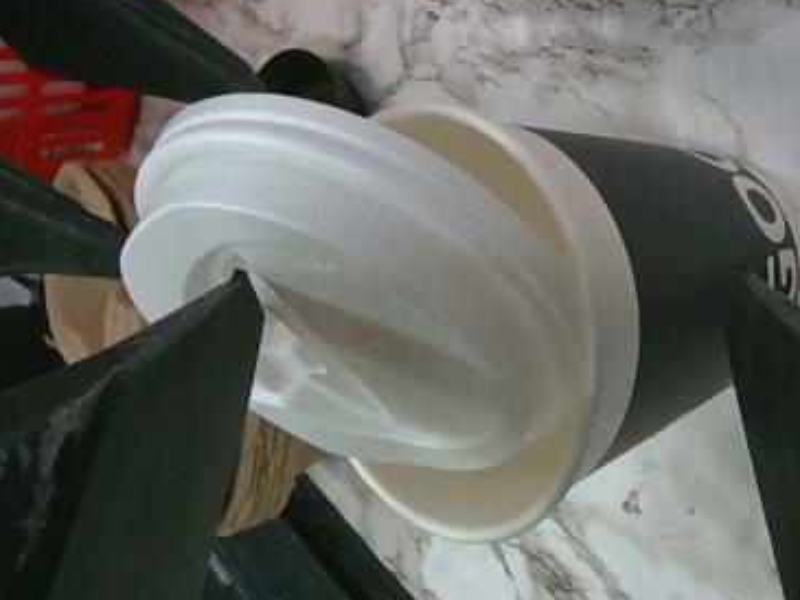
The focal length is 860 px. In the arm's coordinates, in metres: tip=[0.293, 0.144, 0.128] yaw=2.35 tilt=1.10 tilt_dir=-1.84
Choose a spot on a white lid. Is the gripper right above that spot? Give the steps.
White lid: at (419, 340)
Going straight down, the gripper lands at: (490, 304)
Gap right in the image ≈ -0.001 m
Gap up in the image ≈ -0.004 m
Image right, in the arm's axes = (cos(yaw), sin(yaw)) = (cos(2.35), sin(2.35)) = (-0.703, 0.711)
Image up, in the arm's axes = (-sin(yaw), cos(yaw)) = (-0.711, -0.703)
Move = gap right · image right + gap up · image up = -0.001 · (-0.703, 0.711) + (-0.004) · (-0.711, -0.703) = (0.004, 0.002) m
New position = tip + move = (0.293, 0.144) + (0.004, 0.002) = (0.297, 0.146) m
Length of the move = √(0.004² + 0.002²) = 0.004 m
Lined up (within 0.02 m)? 0.004 < 0.02, so yes
